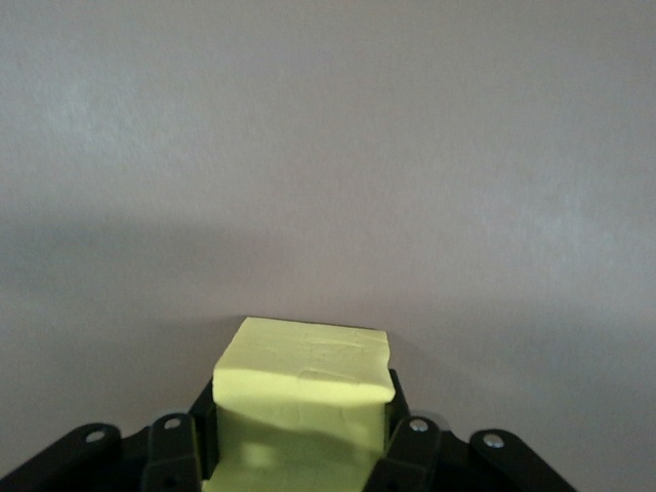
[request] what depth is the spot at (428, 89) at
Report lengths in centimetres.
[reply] 18.2 centimetres or so.
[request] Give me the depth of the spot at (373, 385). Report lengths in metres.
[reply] It's 0.128 metres away.
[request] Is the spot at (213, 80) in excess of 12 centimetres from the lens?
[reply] yes
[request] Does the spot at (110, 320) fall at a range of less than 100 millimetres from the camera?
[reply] no
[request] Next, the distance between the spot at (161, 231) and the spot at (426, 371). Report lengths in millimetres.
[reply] ~142 millimetres
